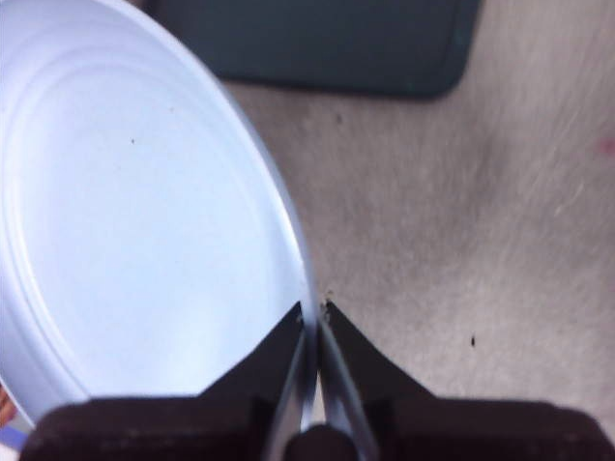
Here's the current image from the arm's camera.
How much distance lies between the round light-blue plate at <123, 230> and the spot at <600, 142>, point to point (cm)? Answer in JSON. -> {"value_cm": 25.8}
What distance is there between the spot at <387, 140> and the spot at <135, 273> (cm)? Answer in JSON. -> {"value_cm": 18.1}
Which one is closer to the lens, the round light-blue plate at <123, 230> or the spot at <600, 142>, in this image? Answer in JSON. -> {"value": "round light-blue plate at <123, 230>"}
What's the 3D distance the spot at <264, 163> to the spot at <530, 275> (cm)? Answer in JSON. -> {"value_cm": 20.5}
Using depth, how far is the spot at <366, 318> from the spot at <600, 141> (cm)? Answer in JSON. -> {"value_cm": 17.2}
From the viewpoint of this shot, is the spot at <387, 140> under 15 centimetres away? Answer in JSON. -> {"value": false}
So how far away from us is the spot at <264, 163> in this picture (cm)? Answer in JSON. -> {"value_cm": 10.7}
